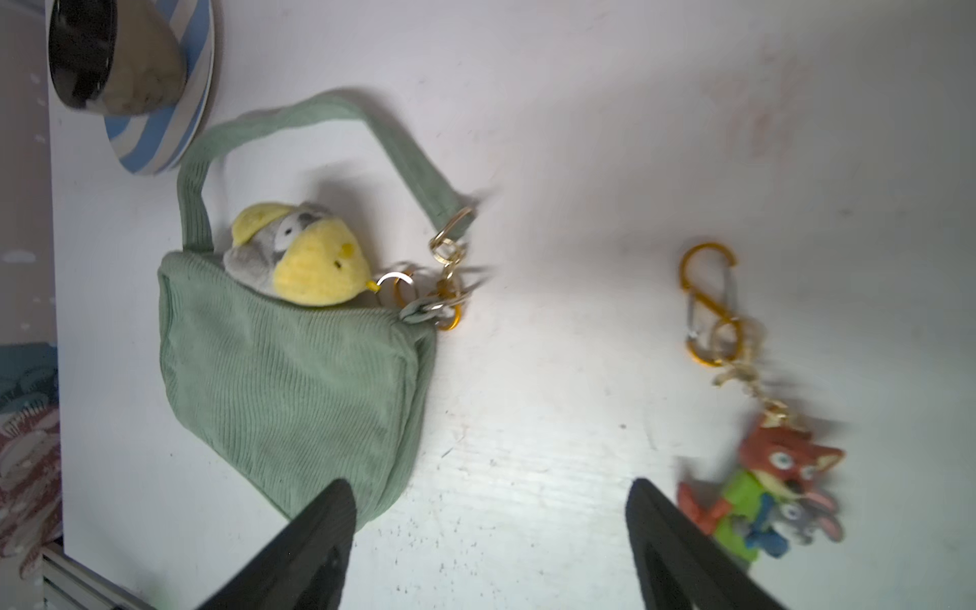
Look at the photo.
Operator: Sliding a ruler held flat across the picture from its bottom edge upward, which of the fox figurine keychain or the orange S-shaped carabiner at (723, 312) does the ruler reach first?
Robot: The fox figurine keychain
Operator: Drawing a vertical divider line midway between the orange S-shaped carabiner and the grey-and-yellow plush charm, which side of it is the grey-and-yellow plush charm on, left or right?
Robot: Left
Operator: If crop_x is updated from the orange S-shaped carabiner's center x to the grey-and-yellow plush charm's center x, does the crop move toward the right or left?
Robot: Left
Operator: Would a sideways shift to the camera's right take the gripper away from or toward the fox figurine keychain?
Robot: Toward
